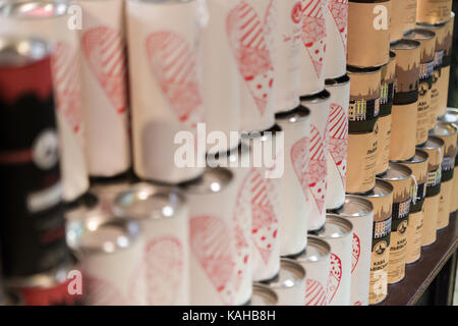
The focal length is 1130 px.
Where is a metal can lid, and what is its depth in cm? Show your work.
Pixel: (149, 202)
Edges: (114, 203), (184, 201)
Size in pixels = √((184 − 114)² + (203 − 201)²) = 70 px
Real size ≈ 6.8 cm
Depth = focal length × real size ÷ size in pixels = 1130 × 6.8 ÷ 70 = 109.8 cm
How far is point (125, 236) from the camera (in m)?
1.044
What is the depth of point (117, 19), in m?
1.101
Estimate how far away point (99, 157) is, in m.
1.132
